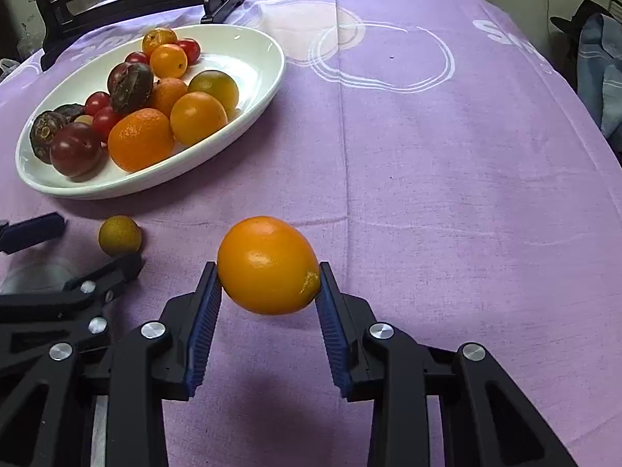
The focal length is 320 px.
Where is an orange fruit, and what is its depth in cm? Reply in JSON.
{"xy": [268, 264], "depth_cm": 10.3}
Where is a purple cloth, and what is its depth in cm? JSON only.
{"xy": [459, 190], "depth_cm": 17.1}
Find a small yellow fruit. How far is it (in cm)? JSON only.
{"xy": [119, 234], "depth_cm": 16.9}
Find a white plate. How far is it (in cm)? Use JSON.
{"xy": [248, 55], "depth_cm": 28.7}
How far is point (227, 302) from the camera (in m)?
0.153
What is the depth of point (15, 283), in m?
0.170
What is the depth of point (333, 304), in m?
0.093
